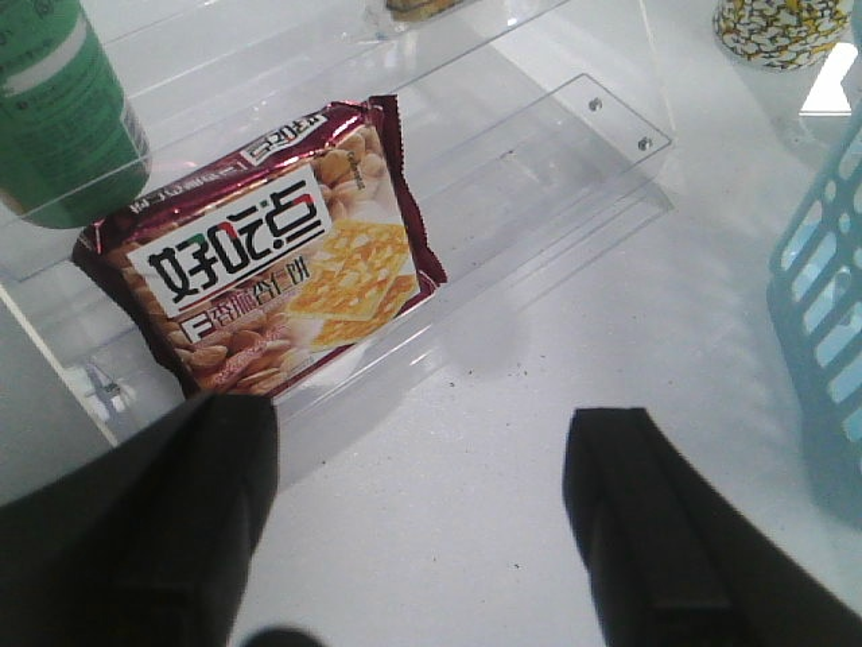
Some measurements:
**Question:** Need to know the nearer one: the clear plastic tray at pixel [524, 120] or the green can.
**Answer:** the green can

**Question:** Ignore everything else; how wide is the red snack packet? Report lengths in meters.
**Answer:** 0.136 m

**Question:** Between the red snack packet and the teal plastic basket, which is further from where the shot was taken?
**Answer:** the teal plastic basket

